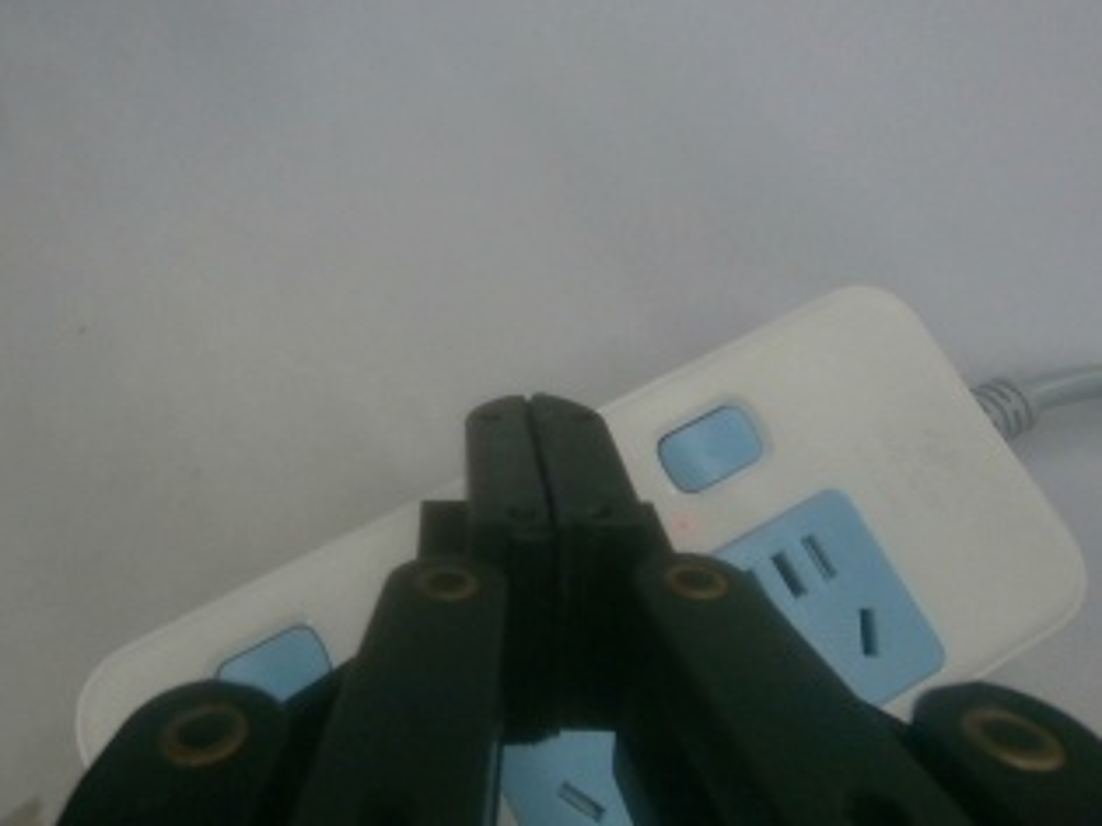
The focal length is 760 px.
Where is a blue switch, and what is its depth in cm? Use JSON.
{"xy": [711, 449], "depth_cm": 13.5}
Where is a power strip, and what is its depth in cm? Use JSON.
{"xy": [823, 467], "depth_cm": 13.5}
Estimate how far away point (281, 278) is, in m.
0.174
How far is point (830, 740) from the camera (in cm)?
5.2
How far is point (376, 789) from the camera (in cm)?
4.8
